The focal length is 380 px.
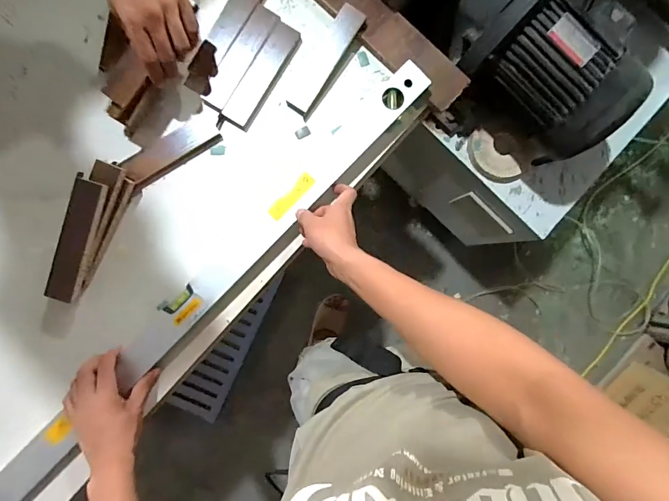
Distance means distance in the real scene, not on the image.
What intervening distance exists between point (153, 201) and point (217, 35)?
26.8 cm

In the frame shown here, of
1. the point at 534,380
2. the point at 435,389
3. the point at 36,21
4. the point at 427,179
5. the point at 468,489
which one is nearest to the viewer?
the point at 468,489

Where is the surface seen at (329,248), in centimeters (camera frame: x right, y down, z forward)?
(-0.7, -0.3, 47.7)

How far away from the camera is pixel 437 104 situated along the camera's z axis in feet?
2.027

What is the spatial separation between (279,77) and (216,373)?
1.077m

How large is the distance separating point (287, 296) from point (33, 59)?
3.324 ft

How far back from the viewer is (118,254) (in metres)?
0.580

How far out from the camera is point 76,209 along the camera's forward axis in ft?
1.699

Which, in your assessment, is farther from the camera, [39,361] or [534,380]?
[39,361]

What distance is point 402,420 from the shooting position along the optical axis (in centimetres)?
36.0

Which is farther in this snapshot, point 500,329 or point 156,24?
point 156,24

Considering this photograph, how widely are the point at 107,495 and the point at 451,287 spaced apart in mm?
1226

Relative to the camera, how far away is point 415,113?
613mm

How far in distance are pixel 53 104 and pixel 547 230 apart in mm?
992

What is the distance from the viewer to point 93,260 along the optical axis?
1.826ft

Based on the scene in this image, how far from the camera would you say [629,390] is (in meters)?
1.325

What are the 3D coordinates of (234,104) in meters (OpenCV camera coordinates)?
(-0.153, -0.224, 0.585)

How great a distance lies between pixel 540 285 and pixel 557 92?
0.927 meters

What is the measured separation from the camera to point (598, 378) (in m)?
1.378

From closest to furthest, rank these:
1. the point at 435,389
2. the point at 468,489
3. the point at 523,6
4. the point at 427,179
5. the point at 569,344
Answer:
1. the point at 468,489
2. the point at 435,389
3. the point at 523,6
4. the point at 427,179
5. the point at 569,344

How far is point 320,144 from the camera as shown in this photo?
1.961ft

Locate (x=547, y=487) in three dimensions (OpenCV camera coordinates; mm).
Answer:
(128, 142, 229)

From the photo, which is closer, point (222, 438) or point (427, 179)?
point (427, 179)
